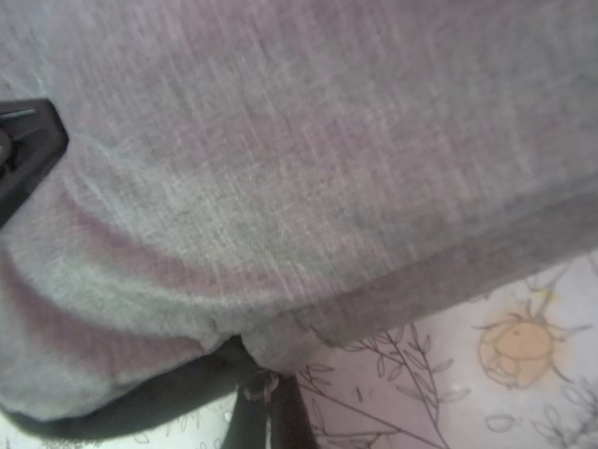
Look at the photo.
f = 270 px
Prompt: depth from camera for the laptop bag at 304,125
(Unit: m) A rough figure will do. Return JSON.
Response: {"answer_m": 0.05}

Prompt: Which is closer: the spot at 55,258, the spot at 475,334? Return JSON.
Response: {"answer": "spot at 55,258"}

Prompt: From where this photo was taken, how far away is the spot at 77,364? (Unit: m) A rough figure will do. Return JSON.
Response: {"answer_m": 0.06}

